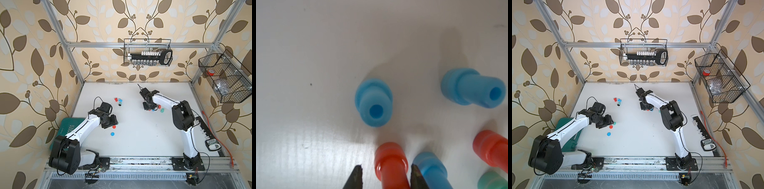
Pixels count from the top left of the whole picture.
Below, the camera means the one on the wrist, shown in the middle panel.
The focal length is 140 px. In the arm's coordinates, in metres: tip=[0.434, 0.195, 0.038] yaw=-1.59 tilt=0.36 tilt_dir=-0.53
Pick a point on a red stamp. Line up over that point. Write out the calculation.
Red stamp: pixel (391, 173)
Going straight down, the gripper lands at: (387, 175)
Offset right in the picture: about 0.002 m
Offset up in the picture: about 0.004 m
Picture right, in the arm's axes = (cos(yaw), sin(yaw)) = (cos(-1.59), sin(-1.59)) = (-0.019, -1.000)
Picture up, in the arm's axes = (-sin(yaw), cos(yaw)) = (1.000, -0.019)
Move = offset right * picture right + offset up * picture up = 0.002 * (-0.019, -1.000) + 0.004 * (1.000, -0.019) = (0.004, -0.002) m
Goal = tip + move = (0.434, 0.195) + (0.004, -0.002) = (0.438, 0.193) m
Length of the move = sqrt(0.004^2 + (-0.002)^2) = 0.004 m
Lined up before the move (within 0.02 m)? 0.004 < 0.02, so yes
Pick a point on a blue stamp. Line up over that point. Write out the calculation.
Blue stamp: pixel (434, 180)
Going straight down, the gripper lands at: (387, 175)
Offset right in the picture: about 0.035 m
Offset up in the picture: about -0.008 m
Picture right, in the arm's axes = (cos(yaw), sin(yaw)) = (cos(-1.59), sin(-1.59)) = (-0.019, -1.000)
Picture up, in the arm's axes = (-sin(yaw), cos(yaw)) = (1.000, -0.019)
Move = offset right * picture right + offset up * picture up = 0.035 * (-0.019, -1.000) + (-0.008) * (1.000, -0.019) = (-0.009, -0.035) m
Goal = tip + move = (0.434, 0.195) + (-0.009, -0.035) = (0.425, 0.160) m
Length of the move = sqrt((-0.009)^2 + (-0.035)^2) = 0.036 m
Lined up before the move (within 0.02 m)? 0.036 >= 0.02, so no
